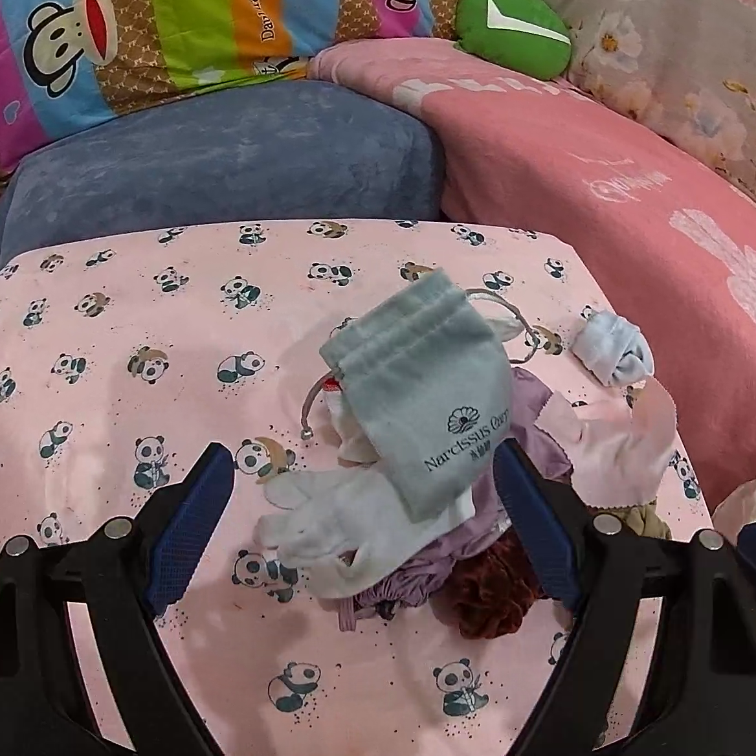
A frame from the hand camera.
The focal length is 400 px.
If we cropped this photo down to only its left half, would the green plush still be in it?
no

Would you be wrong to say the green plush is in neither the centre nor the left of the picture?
no

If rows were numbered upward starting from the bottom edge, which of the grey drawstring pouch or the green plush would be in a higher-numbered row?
the green plush

